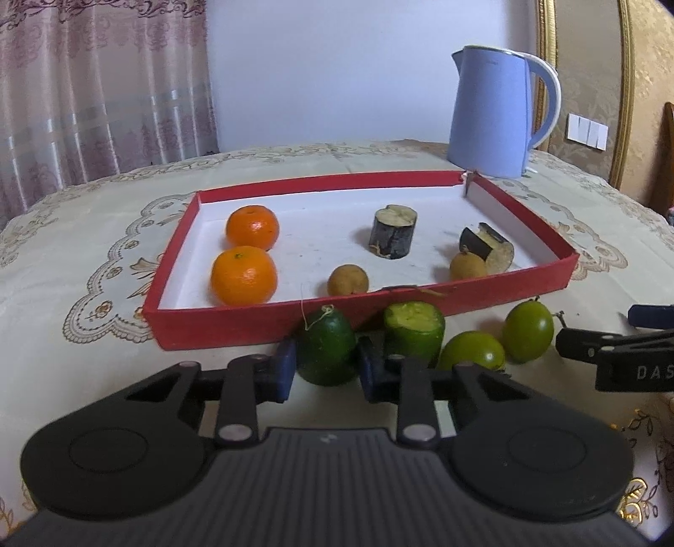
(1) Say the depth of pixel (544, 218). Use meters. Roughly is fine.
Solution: 0.33
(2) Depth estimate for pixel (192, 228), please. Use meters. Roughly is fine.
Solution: 0.27
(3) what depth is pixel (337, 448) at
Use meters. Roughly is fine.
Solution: 0.06
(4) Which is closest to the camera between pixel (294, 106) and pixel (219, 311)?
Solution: pixel (219, 311)
